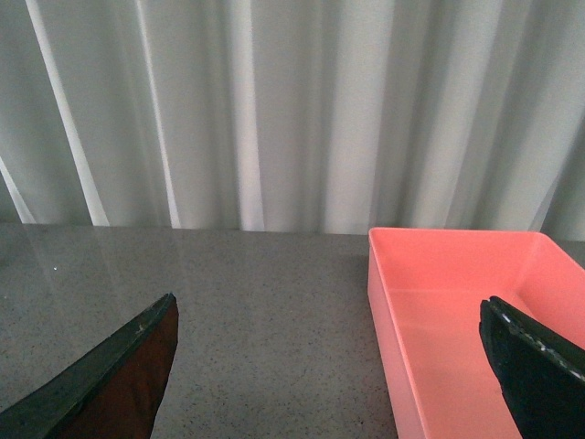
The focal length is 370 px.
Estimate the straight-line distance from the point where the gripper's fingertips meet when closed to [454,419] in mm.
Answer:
361

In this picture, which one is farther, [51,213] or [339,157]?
[51,213]

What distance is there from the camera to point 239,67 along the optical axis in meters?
0.561

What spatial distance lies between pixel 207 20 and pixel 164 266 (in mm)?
397

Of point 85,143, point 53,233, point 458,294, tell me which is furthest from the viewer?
point 53,233

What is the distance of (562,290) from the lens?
1.543 ft

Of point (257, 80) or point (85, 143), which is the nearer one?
point (257, 80)

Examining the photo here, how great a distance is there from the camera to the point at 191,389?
1.331 feet

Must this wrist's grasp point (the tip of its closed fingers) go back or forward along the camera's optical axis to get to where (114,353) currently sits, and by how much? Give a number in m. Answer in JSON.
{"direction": "back", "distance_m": 0.027}

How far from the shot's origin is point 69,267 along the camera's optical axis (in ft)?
1.994

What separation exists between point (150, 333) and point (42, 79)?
70.4 cm

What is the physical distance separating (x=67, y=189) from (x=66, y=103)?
201 millimetres

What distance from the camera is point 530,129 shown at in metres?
0.598

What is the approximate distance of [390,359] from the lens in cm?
36.3

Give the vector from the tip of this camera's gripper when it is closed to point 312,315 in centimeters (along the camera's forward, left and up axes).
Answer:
(40.4, -1.9, -10.5)

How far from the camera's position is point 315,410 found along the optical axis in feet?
1.253

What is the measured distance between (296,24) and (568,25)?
388mm

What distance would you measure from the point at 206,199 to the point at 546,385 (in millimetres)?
677

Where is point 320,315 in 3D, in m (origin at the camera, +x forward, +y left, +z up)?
(0.504, -0.038, -0.127)

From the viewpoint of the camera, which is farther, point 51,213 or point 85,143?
point 51,213

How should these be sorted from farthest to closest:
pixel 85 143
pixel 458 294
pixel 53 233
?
pixel 53 233, pixel 85 143, pixel 458 294

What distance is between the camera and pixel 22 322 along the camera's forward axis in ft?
1.628

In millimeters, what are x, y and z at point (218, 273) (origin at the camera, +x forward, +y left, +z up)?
(590, 119, -81)

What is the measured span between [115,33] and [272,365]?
22.03 inches

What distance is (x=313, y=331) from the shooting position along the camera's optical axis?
47.9 cm

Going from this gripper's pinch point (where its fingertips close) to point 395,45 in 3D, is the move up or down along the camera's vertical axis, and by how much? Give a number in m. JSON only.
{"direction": "up", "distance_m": 0.290}

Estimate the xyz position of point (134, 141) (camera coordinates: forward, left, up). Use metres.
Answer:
(0.673, 0.293, 0.154)
